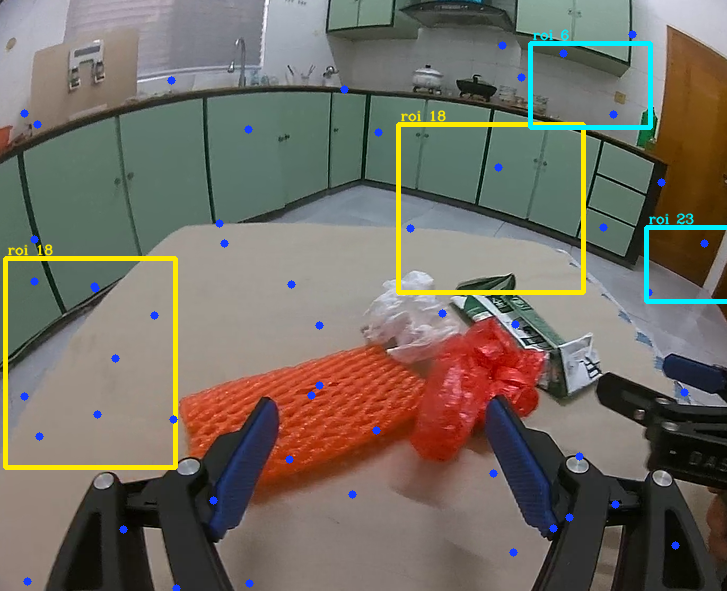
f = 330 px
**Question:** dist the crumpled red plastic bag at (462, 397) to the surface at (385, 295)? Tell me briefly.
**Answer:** 9.4 cm

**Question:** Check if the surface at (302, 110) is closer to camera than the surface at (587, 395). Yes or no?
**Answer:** No

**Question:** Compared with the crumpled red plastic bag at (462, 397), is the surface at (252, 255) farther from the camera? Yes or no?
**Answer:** Yes

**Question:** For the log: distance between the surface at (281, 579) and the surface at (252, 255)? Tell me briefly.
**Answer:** About 30.3 cm apart.

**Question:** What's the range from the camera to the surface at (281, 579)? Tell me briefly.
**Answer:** Roughly 9.8 cm.

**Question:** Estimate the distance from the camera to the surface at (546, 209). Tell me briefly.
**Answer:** I'd estimate 179.4 cm.

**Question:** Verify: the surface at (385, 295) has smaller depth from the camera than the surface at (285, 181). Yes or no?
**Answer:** Yes

